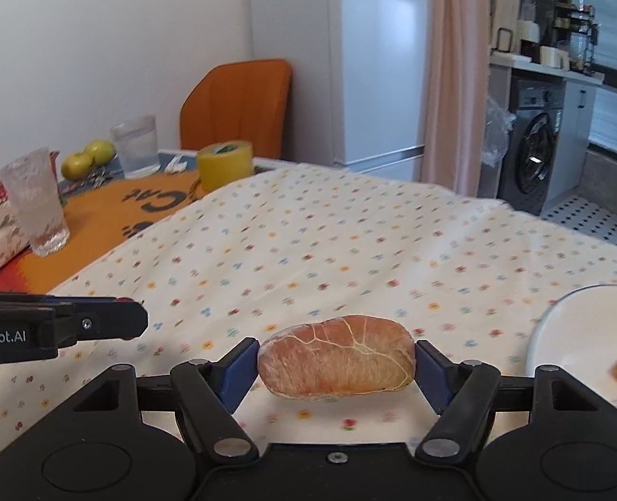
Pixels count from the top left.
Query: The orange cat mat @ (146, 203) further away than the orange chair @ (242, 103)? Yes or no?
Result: no
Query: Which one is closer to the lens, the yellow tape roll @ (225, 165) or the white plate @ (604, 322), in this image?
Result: white plate
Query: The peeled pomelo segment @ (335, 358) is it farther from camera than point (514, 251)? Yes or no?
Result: no
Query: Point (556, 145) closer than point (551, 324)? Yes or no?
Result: no
